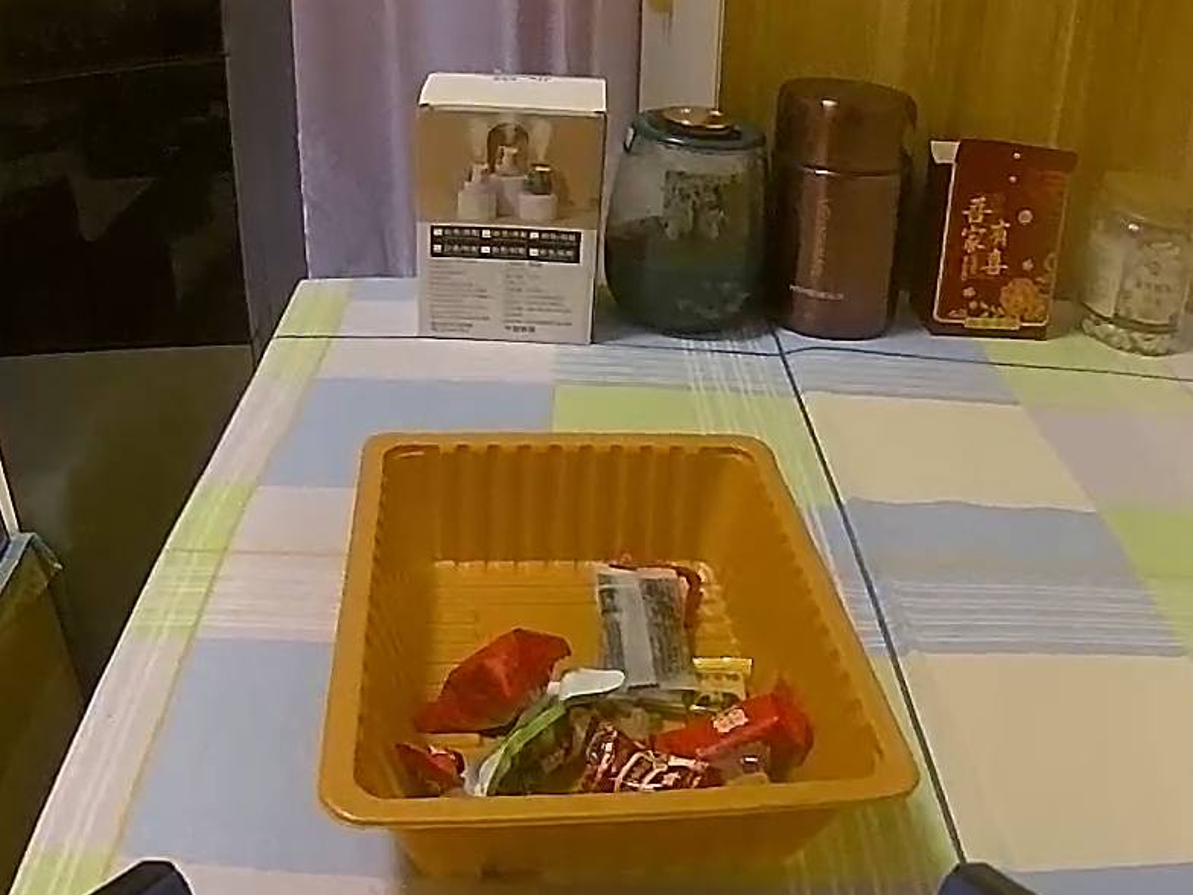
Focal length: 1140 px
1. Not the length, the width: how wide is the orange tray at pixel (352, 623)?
21.4 cm
